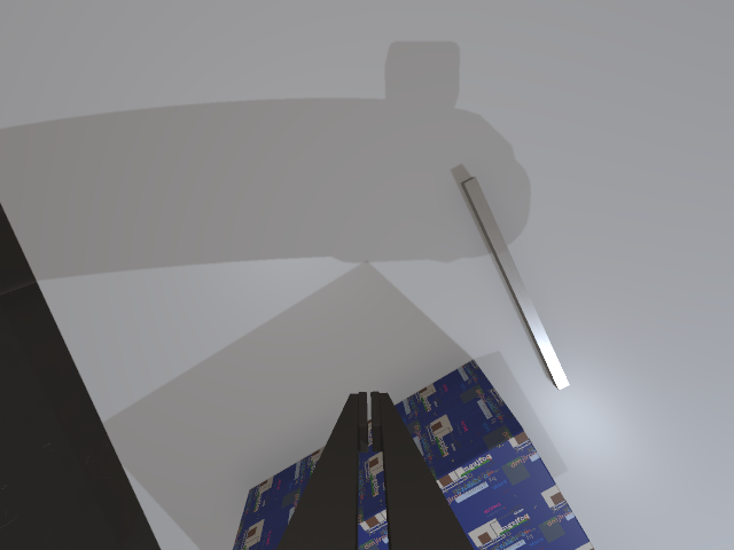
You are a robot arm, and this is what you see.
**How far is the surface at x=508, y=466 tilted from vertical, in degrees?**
approximately 90°

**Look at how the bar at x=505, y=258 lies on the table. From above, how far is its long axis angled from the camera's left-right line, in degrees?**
approximately 62°

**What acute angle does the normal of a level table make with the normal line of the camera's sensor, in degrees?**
approximately 14°

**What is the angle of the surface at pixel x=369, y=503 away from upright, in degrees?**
approximately 0°

